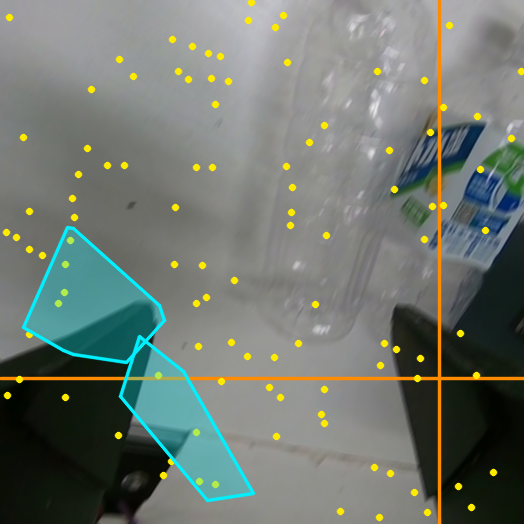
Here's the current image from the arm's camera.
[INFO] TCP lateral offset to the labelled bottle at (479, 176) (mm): 104 to the right
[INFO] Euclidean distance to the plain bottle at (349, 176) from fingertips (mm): 88
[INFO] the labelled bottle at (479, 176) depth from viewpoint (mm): 217
